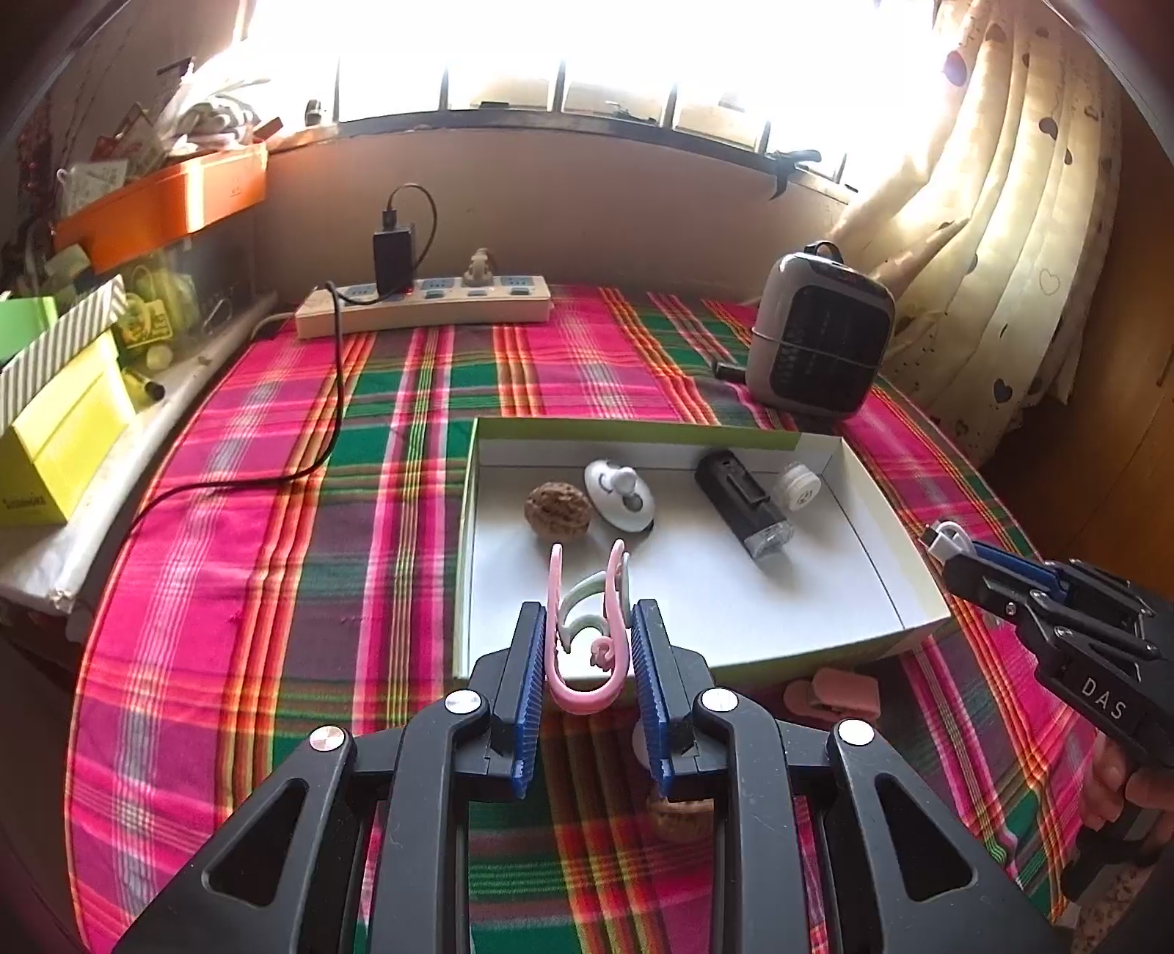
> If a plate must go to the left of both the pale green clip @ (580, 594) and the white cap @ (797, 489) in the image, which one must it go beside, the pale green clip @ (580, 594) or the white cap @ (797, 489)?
The pale green clip
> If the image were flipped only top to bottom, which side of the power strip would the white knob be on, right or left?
Right
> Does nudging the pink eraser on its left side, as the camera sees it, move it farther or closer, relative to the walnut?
Farther
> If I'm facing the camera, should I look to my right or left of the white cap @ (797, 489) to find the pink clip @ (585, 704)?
Right
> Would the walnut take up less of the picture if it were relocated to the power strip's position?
Yes
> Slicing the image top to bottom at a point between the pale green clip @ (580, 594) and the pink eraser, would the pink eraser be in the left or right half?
Right
